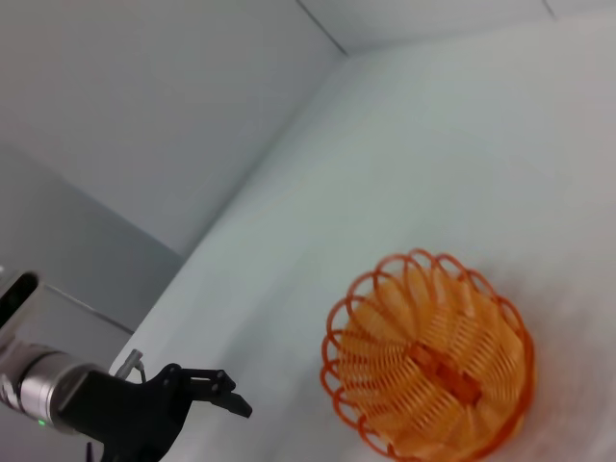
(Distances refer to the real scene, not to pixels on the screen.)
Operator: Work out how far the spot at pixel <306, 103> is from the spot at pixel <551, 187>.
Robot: approximately 50.7 cm
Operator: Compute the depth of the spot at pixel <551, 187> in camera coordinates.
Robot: approximately 41.1 cm
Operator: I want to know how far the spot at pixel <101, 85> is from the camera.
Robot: approximately 73.3 cm
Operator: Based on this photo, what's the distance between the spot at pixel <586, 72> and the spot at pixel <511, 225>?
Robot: approximately 14.8 cm
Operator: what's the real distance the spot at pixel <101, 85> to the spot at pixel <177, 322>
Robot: approximately 31.1 cm
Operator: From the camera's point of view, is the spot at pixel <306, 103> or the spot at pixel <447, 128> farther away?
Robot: the spot at pixel <306, 103>
